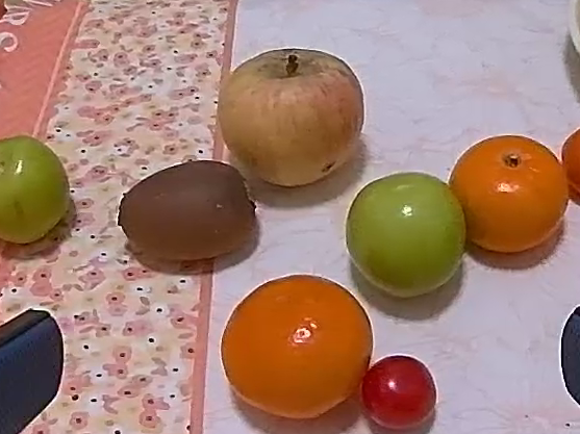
Would a robot that believes the small red tomato seen at [396, 391] is further left than the orange seen at [298, 339] in this view be mistaken?
[A] no
[B] yes
-> [B] yes
Would a positive result for the width of the small red tomato seen at [396, 391] minus the width of the orange seen at [298, 339] indicate a calculation mistake?
[A] no
[B] yes
-> [B] yes
If the small red tomato seen at [396, 391] got shoved toward the orange seen at [298, 339], would it move to the right from the camera's view?
[A] no
[B] yes
-> [A] no
Someone mistakenly called the bigger of these two the smaller one. Which did they call smaller, the small red tomato seen at [396, 391] or the orange seen at [298, 339]?
[A] the small red tomato
[B] the orange
-> [B] the orange
